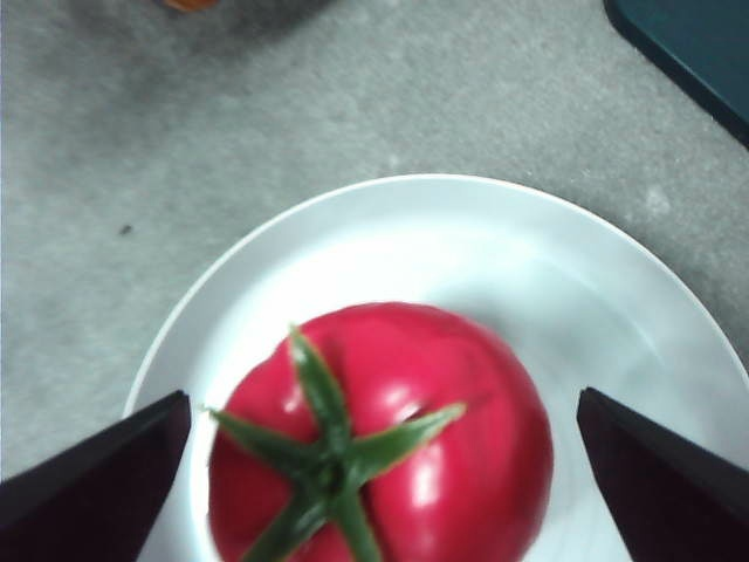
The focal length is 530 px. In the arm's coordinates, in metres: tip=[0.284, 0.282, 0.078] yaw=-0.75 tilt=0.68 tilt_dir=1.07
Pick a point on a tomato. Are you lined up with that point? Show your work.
Tomato: at (466, 494)
Spot straight below the gripper: (388, 406)
Offset right in the picture ~ 0.019 m
Offset up in the picture ~ -0.017 m
Picture right, in the arm's axes = (cos(yaw), sin(yaw)) = (cos(-0.75), sin(-0.75)) = (0.732, -0.682)
Picture up, in the arm's axes = (-sin(yaw), cos(yaw)) = (0.682, 0.732)
Move = offset right * picture right + offset up * picture up = 0.019 * (0.732, -0.682) + (-0.017) * (0.682, 0.732) = (0.002, -0.025) m
New position = tip + move = (0.284, 0.282) + (0.002, -0.025) = (0.286, 0.257) m
Distance to move = sqrt(0.002**2 + (-0.025)**2) = 0.025 m
Lined up (within 0.02 m)? 0.025 >= 0.02, so no
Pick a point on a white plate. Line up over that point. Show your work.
White plate: at (589, 309)
Spot straight below the gripper: (388, 406)
Offset right in the picture ~ 0.056 m
Offset up in the picture ~ 0.031 m
Picture right, in the arm's axes = (cos(yaw), sin(yaw)) = (cos(-0.75), sin(-0.75)) = (0.732, -0.682)
Picture up, in the arm's axes = (-sin(yaw), cos(yaw)) = (0.682, 0.732)
Move = offset right * picture right + offset up * picture up = 0.056 * (0.732, -0.682) + 0.031 * (0.682, 0.732) = (0.062, -0.016) m
New position = tip + move = (0.284, 0.282) + (0.062, -0.016) = (0.346, 0.266) m
Distance to move = sqrt(0.062**2 + (-0.016)**2) = 0.064 m
Lined up before moving (within 0.02 m)? 0.064 >= 0.02, so no
